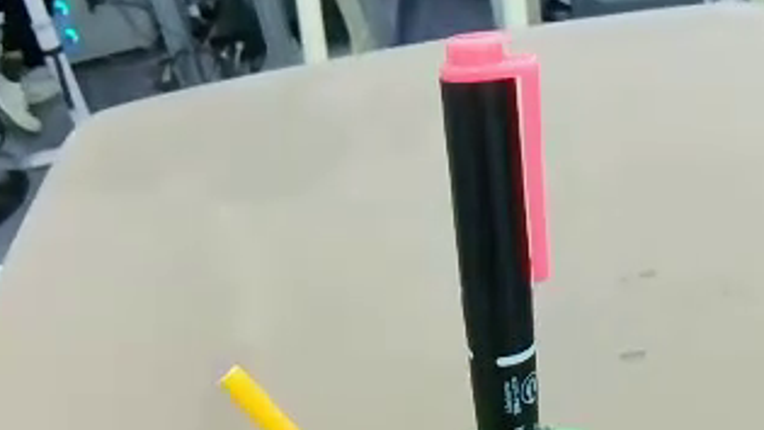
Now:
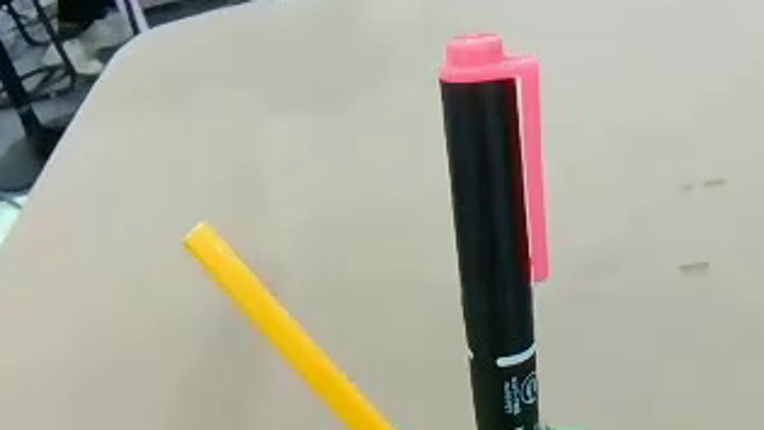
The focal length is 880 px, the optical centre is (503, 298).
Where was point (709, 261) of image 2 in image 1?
[647, 346]
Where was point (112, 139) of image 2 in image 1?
[75, 224]
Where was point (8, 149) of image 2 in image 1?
out of view
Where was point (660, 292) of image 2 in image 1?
[605, 377]
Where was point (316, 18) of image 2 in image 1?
[265, 103]
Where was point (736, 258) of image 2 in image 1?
[671, 343]
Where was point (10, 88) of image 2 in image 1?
out of view
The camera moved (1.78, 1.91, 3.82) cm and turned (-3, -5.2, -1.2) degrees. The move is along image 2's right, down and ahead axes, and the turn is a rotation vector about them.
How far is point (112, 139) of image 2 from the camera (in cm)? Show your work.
Same point in image 1: (75, 224)
Lens distortion: too large to triangulate
Depth by eye ≈ 54.9 cm
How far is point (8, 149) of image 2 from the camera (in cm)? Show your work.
Same point in image 1: out of view, so can't triangulate
Depth by eye ≈ 236.2 cm
